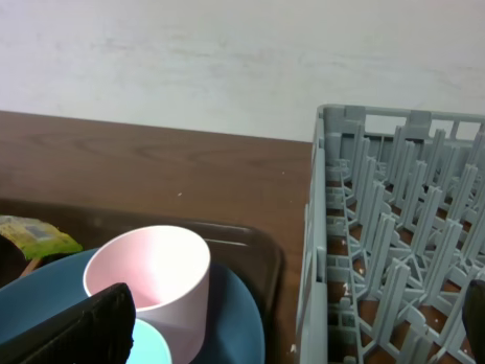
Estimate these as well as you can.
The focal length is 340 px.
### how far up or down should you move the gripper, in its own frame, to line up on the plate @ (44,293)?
Down: 4.1 inches.

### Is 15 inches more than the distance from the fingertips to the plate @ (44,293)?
Yes.

